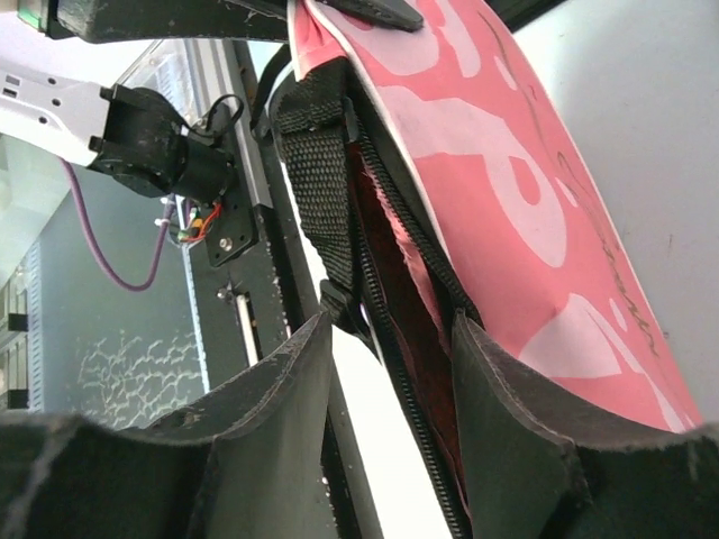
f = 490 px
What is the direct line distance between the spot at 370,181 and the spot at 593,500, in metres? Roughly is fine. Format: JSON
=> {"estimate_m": 0.11}
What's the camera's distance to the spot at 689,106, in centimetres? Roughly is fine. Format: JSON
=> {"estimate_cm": 30}
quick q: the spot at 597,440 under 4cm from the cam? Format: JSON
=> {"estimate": false}
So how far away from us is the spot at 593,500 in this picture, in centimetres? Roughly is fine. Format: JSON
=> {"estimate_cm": 5}
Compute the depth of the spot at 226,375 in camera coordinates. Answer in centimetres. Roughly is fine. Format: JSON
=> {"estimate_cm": 51}
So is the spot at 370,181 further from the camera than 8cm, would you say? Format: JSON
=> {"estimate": true}
